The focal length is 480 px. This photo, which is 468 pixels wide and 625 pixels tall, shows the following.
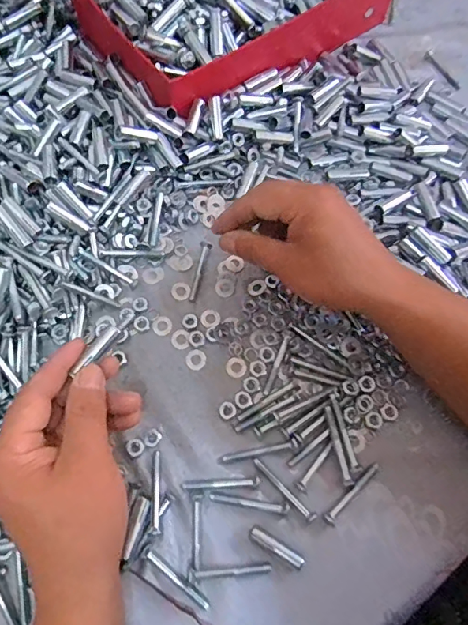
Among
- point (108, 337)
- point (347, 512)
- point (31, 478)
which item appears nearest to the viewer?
point (31, 478)

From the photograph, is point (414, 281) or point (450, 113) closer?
point (414, 281)

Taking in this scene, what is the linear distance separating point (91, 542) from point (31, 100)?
403 millimetres

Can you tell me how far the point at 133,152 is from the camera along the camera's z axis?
0.426 m

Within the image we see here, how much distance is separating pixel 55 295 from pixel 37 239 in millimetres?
51

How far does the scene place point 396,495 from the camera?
369 millimetres

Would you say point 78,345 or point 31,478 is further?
point 78,345

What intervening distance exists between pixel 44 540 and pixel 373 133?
0.420 metres

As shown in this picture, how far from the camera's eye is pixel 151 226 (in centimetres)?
42.3

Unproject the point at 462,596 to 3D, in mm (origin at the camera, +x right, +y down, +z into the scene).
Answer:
(217, 268, 493)

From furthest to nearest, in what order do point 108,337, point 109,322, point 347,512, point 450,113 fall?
point 450,113 → point 109,322 → point 347,512 → point 108,337

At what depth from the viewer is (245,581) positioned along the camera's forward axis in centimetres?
34.3

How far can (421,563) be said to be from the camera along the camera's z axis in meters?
0.355

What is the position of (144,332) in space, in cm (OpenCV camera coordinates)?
(-7.5, 1.6, 39.9)

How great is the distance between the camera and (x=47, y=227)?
39.4cm

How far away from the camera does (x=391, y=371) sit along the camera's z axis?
0.397 m

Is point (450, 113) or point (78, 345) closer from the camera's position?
point (78, 345)

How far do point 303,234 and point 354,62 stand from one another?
291 millimetres

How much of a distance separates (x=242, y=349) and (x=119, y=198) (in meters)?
0.168

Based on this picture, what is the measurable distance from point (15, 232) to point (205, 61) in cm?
22.6

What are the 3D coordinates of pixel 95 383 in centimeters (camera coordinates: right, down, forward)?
(-8.6, 4.3, 30.0)

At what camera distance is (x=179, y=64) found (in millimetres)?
416

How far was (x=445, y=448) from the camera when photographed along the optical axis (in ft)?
1.258
